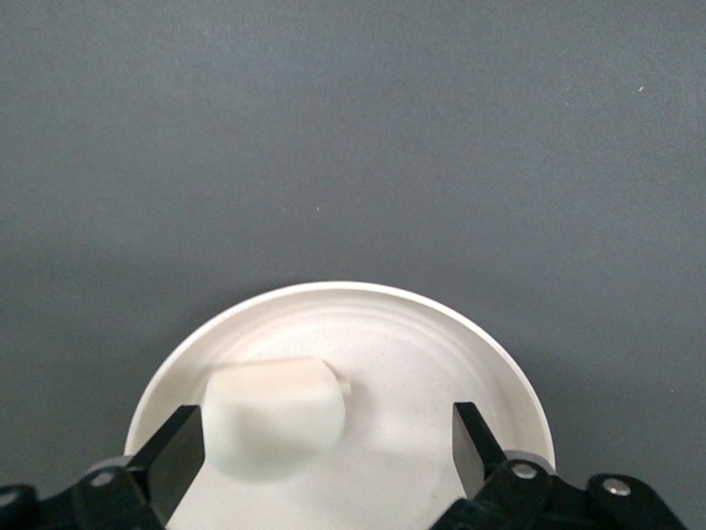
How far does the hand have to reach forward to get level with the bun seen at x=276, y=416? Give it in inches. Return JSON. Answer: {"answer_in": 1.4}
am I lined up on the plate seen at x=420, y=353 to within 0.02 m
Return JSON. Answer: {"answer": false}
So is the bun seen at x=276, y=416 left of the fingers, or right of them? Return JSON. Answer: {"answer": "left"}
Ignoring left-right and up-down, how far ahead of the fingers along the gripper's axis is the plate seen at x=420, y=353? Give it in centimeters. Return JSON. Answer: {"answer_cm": 4.6}
